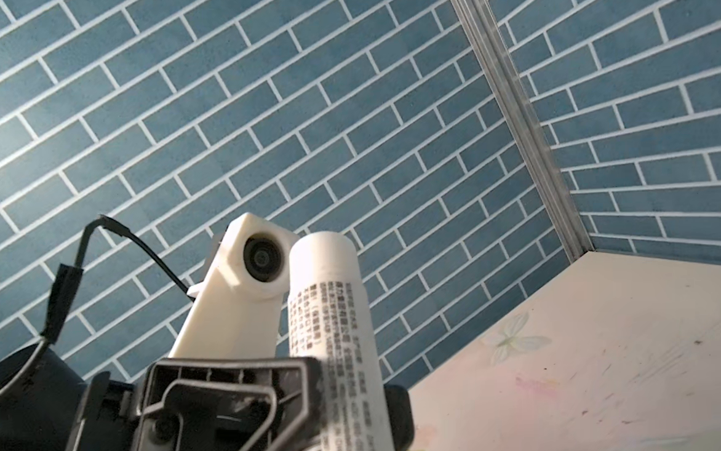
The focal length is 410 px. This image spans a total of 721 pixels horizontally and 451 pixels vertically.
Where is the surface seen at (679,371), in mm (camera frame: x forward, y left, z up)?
(420, -323, -140)

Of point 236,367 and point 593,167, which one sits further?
point 593,167

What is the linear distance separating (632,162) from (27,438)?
703mm

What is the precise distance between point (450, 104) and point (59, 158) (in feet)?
1.950

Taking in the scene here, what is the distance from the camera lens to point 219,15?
2.077 feet

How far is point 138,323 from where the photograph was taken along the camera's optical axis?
605mm

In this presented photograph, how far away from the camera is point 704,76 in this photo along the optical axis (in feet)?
1.562

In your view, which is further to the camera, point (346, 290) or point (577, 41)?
point (577, 41)

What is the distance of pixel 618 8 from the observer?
0.524 metres

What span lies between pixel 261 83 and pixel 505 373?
528 mm

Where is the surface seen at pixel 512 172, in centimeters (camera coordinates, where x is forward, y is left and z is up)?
(75.2, -26.5, 8.1)

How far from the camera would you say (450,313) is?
0.728 metres

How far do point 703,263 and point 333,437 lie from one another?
2.241ft

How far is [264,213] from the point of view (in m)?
0.650

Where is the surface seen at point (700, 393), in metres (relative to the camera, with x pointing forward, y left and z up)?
(0.386, -0.318, -0.148)

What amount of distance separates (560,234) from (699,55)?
1.157 ft

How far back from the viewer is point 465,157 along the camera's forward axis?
0.730m

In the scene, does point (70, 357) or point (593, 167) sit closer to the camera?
point (70, 357)

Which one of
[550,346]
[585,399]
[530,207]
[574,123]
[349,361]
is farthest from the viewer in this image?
[530,207]

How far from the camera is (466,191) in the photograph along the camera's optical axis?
2.400ft

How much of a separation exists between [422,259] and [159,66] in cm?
48.5

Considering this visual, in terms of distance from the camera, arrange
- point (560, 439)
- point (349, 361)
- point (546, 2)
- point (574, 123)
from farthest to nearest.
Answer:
point (574, 123) → point (546, 2) → point (560, 439) → point (349, 361)

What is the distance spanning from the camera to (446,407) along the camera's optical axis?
562 millimetres
